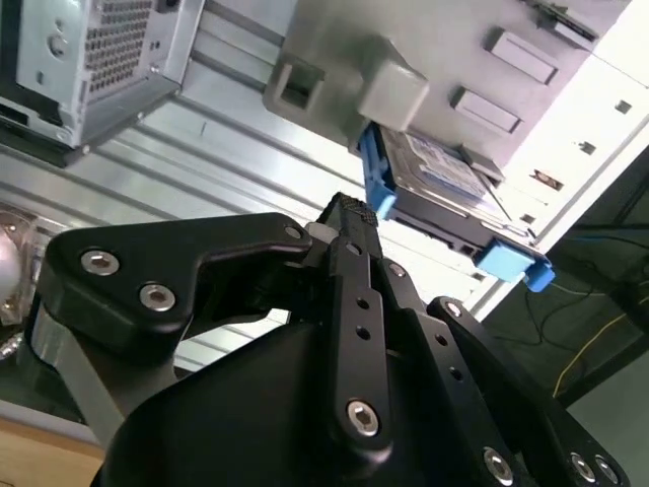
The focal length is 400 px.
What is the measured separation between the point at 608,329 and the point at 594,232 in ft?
1.756

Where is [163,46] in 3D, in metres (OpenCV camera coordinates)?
(-0.119, -0.146, 0.298)

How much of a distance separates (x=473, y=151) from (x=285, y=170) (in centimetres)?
16.8

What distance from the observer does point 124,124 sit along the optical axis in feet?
0.816

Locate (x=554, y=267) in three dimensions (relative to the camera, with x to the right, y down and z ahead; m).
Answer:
(0.781, 0.087, 1.346)

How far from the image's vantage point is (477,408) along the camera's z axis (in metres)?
0.076

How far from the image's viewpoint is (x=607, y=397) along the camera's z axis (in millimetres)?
1583

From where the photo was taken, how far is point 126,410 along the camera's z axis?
0.203ft

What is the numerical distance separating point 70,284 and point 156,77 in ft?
0.952

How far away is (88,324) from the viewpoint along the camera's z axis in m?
0.067

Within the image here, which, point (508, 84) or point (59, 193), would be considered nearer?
point (508, 84)

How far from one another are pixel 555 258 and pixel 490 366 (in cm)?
143.2

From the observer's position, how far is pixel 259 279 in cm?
10.5

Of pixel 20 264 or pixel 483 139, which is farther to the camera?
pixel 20 264

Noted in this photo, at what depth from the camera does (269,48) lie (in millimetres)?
322

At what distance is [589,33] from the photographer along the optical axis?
0.906 feet

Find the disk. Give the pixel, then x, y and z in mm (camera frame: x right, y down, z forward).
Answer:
(446, 177), at (81, -42, 264)

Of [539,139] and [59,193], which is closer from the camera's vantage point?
[539,139]
